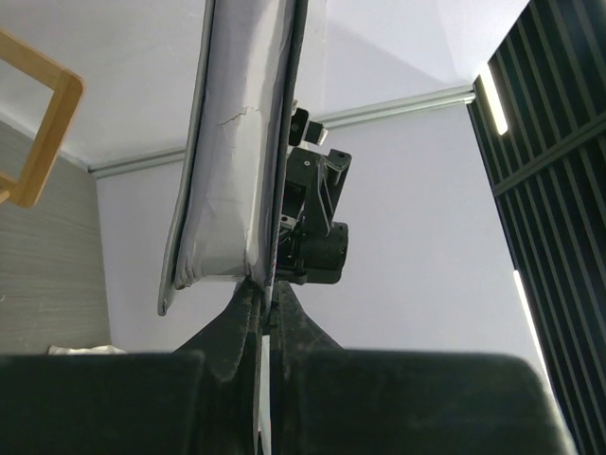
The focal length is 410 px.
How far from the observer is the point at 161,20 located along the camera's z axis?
57.6 cm

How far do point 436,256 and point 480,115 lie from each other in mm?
2507

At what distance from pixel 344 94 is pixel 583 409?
2719 millimetres

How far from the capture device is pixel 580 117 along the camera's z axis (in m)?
2.198

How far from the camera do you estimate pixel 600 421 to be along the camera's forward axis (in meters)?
2.474

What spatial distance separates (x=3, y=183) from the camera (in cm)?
51.2

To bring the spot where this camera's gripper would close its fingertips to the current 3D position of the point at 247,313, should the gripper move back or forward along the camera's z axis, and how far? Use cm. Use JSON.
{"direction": "back", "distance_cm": 5.1}

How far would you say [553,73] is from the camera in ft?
7.542

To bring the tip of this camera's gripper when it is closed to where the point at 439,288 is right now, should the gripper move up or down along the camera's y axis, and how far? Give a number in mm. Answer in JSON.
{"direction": "down", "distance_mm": 116}

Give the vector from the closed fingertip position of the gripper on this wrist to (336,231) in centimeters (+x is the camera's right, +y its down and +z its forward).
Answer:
(5.0, -1.4, 30.1)

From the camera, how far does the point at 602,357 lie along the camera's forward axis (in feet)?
7.857

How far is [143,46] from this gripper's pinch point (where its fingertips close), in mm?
606

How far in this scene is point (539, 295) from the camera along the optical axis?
2.847 meters

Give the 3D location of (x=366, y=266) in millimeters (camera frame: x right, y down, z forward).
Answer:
(141, 89, 936)

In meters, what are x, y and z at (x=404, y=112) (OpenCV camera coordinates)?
(0.234, -0.268, 0.974)

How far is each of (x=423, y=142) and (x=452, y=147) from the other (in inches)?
2.57

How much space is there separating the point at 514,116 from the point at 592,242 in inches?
35.84

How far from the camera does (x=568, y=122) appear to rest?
2284 mm

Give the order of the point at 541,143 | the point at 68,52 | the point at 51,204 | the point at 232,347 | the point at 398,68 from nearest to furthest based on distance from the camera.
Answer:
the point at 232,347 → the point at 68,52 → the point at 51,204 → the point at 398,68 → the point at 541,143

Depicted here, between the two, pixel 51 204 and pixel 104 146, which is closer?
pixel 51 204

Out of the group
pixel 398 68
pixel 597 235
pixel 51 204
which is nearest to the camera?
pixel 51 204

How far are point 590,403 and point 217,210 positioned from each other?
3.149 metres

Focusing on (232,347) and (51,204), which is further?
(51,204)

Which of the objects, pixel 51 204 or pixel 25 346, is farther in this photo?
pixel 51 204

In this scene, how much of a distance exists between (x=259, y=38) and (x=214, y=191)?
46 millimetres

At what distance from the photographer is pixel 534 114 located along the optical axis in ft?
8.299

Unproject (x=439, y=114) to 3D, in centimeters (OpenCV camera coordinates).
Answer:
(31.9, -26.6, 98.9)
